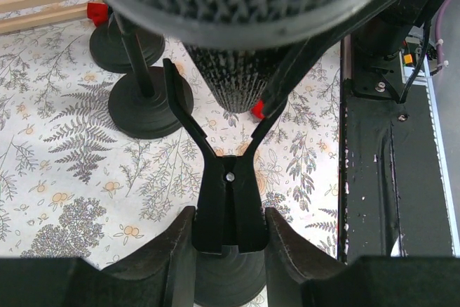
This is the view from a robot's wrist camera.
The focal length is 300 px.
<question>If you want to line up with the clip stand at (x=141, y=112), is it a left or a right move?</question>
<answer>Left</answer>
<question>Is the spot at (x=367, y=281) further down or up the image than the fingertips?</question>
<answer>Down</answer>
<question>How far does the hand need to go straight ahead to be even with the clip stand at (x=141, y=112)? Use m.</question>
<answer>Around 0.220 m</answer>
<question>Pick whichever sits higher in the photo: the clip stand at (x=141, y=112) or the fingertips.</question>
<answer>The clip stand at (x=141, y=112)</answer>
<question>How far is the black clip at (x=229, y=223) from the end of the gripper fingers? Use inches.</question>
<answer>Around 0.8 in</answer>
